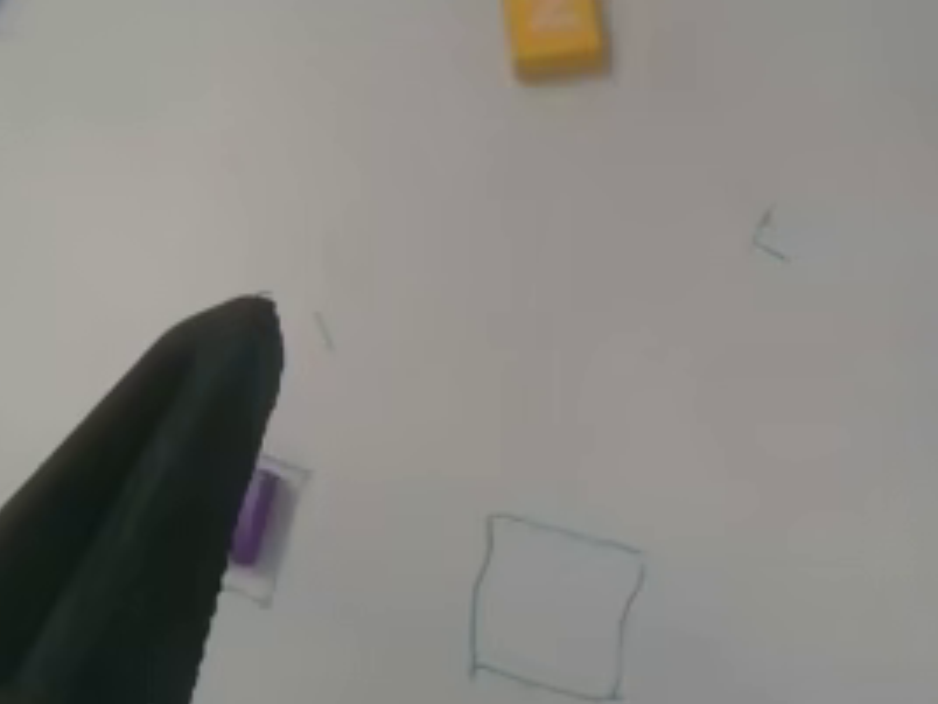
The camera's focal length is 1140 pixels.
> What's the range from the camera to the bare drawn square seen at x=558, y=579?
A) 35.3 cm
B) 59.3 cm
A
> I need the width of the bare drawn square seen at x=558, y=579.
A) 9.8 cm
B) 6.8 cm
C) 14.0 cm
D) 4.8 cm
D
